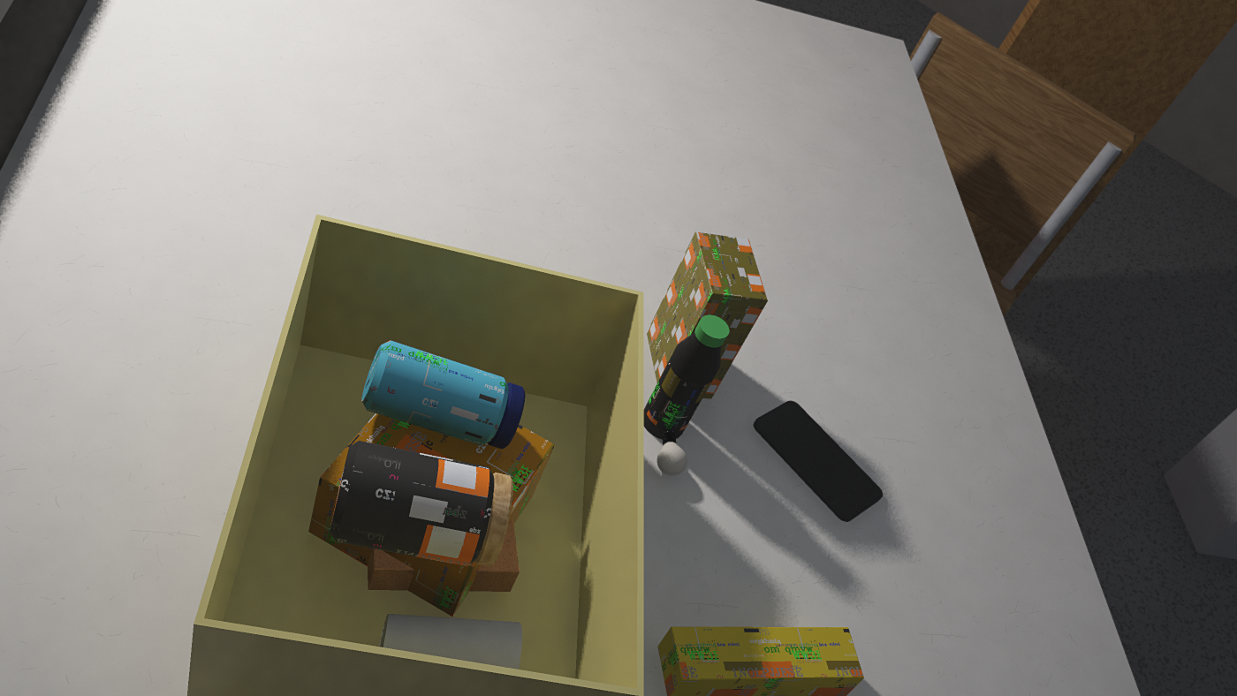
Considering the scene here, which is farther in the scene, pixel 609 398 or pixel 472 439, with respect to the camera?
pixel 609 398

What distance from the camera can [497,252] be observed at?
129.4cm

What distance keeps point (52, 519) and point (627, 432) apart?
1.545 feet

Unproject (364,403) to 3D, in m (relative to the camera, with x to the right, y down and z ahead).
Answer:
(-0.209, 0.045, 0.950)

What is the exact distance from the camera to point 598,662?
910 mm

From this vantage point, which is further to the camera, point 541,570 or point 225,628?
point 541,570

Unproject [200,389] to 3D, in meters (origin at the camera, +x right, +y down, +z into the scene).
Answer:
(-0.382, 0.037, 1.053)

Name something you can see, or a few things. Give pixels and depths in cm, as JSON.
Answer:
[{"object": "bulb", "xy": [671, 456], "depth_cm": 113.5}, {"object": "box", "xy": [709, 291], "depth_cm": 112.3}]

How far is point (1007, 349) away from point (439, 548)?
2.883 ft

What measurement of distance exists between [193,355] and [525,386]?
31.5 centimetres

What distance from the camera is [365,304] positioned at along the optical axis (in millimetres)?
1077

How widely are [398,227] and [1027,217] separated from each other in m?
1.400

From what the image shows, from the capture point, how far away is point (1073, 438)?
2785 millimetres

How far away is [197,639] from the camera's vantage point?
74.5 cm

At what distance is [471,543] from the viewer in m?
0.867

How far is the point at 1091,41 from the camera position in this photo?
2.338 meters

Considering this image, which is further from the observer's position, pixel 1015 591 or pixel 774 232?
pixel 774 232

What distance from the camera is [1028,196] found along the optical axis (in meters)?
2.195
